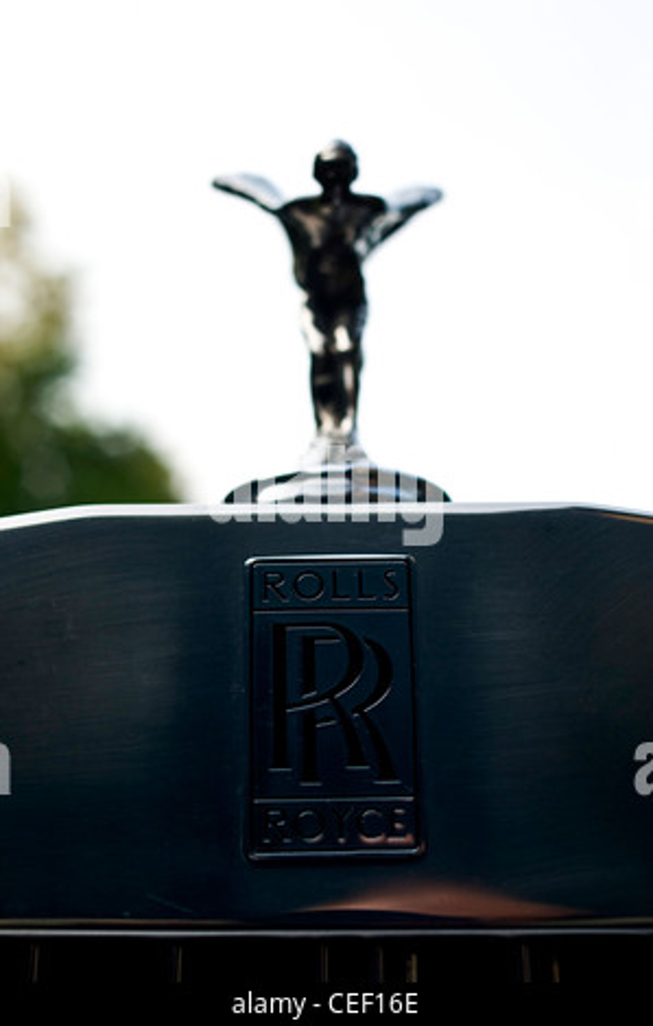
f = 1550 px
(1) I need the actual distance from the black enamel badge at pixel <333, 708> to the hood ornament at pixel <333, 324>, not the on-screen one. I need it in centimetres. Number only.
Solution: 17.0
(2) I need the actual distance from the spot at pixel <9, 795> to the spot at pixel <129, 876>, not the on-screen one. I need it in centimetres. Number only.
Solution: 3.5
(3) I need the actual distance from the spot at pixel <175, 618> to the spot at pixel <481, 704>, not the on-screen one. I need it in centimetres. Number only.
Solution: 7.7
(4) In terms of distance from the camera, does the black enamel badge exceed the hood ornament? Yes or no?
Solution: No
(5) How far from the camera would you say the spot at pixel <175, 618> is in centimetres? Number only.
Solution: 37.5
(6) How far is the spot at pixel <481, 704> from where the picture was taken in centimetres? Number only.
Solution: 37.1
